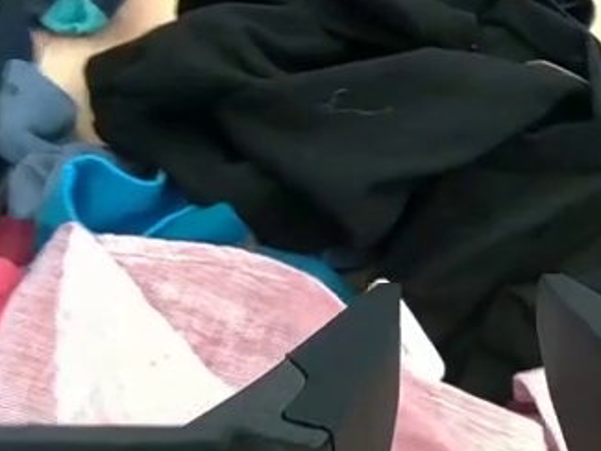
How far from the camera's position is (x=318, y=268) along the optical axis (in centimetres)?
27.5

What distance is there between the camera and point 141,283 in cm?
24.3

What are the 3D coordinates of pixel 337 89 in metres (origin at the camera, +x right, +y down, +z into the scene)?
(0.018, -0.063, 0.278)

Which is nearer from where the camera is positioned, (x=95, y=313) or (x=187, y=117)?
(x=95, y=313)

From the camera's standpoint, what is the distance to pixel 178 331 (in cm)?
23.8

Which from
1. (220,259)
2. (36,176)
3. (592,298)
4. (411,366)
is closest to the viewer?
(592,298)

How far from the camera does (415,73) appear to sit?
28.1 cm

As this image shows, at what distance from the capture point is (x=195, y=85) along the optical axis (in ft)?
0.932

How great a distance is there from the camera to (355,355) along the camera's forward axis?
0.245ft

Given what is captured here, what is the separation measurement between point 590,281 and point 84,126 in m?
0.325

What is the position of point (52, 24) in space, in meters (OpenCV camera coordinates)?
(-0.176, -0.146, 0.471)

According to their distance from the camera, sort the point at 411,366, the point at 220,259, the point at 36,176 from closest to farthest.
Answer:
the point at 411,366 → the point at 220,259 → the point at 36,176

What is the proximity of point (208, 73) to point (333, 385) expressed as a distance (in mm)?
235

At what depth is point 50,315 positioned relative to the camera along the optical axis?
22.8 centimetres

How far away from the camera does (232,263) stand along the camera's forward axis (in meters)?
0.247

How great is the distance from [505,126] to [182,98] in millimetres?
151

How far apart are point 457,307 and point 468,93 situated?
0.335 feet

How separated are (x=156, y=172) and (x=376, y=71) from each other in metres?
0.111

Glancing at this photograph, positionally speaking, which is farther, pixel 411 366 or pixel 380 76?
pixel 380 76

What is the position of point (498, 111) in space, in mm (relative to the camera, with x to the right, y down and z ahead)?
(93, -54, 271)

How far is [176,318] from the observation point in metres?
0.240

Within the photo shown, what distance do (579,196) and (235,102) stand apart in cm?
17.3
